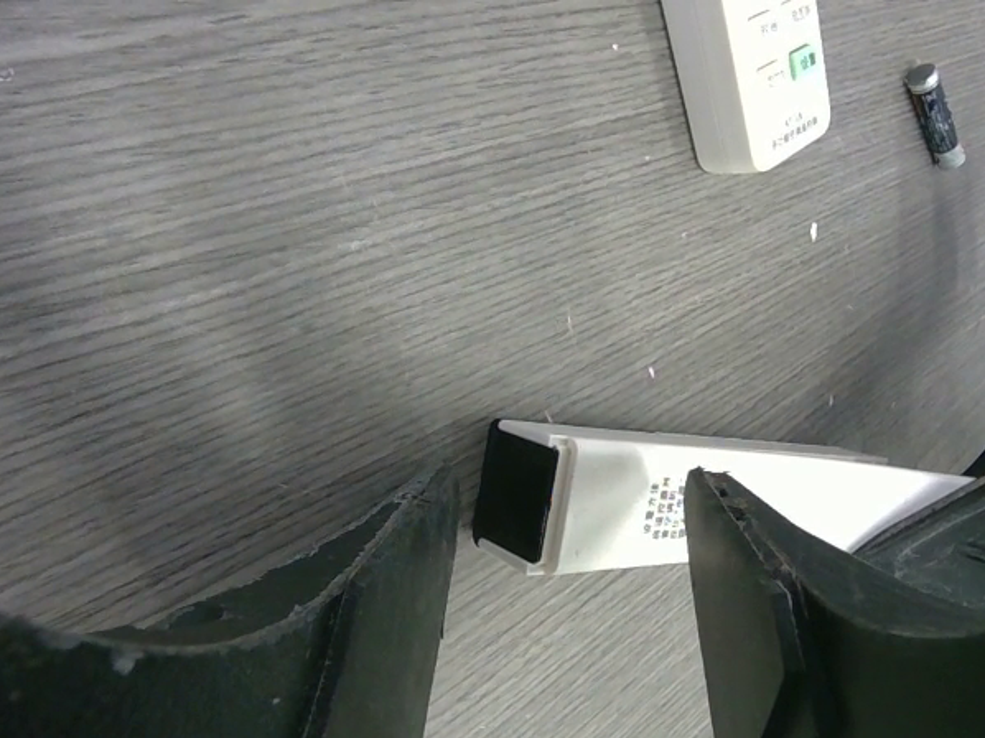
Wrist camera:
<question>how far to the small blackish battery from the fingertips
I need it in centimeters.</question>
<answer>19.5 centimeters</answer>
